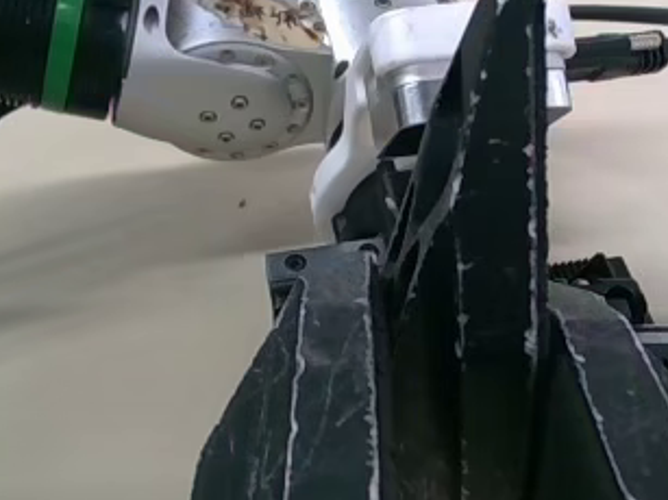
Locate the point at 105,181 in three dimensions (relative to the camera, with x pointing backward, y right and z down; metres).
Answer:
(-0.345, -0.089, -0.027)

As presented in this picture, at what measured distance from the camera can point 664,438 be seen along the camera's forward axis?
63mm

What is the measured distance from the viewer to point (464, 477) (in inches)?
2.96

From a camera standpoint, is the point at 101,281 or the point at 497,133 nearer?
the point at 497,133

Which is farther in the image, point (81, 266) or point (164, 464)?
point (81, 266)

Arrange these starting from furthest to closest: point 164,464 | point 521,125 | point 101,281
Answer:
1. point 101,281
2. point 164,464
3. point 521,125

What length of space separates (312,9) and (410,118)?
0.091m

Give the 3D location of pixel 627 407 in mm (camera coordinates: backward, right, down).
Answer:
(-65, 22, 12)

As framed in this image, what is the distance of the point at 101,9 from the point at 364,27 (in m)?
0.081

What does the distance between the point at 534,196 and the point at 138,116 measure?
0.228 meters

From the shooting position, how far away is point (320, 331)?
7.2 cm

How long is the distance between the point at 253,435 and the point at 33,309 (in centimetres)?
24.8

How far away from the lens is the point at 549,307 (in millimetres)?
77

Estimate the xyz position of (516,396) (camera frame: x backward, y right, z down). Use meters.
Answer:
(-0.072, 0.015, 0.012)

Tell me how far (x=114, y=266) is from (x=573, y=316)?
253 mm

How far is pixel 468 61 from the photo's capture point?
0.076 m

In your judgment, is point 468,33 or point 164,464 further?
point 164,464

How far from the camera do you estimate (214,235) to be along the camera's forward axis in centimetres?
32.0

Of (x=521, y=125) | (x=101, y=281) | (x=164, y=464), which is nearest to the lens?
(x=521, y=125)

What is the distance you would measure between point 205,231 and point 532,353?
259 mm

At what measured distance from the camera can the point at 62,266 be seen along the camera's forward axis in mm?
310

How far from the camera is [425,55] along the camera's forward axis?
0.690ft

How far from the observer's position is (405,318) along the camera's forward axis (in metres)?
0.077
